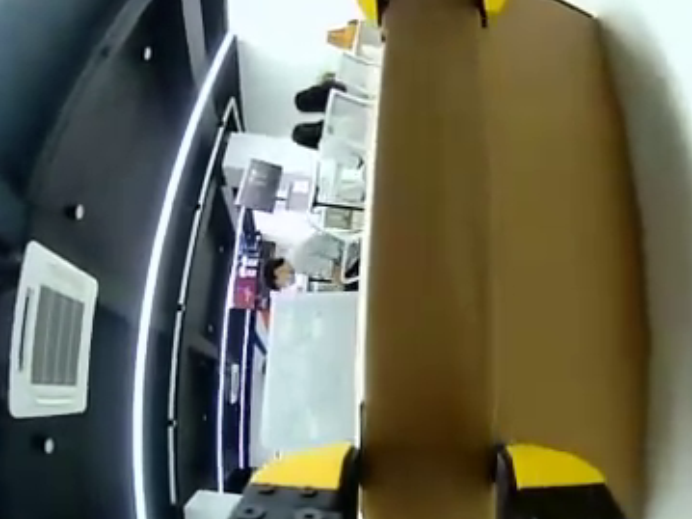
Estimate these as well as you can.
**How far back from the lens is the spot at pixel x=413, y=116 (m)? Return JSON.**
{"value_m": 0.14}

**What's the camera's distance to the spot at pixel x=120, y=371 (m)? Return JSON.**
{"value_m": 3.29}

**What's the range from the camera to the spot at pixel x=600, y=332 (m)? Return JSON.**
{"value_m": 0.14}

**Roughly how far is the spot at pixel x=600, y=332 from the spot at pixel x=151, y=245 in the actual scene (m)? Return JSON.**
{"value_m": 4.30}

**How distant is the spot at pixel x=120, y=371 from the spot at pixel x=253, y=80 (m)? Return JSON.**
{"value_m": 4.41}

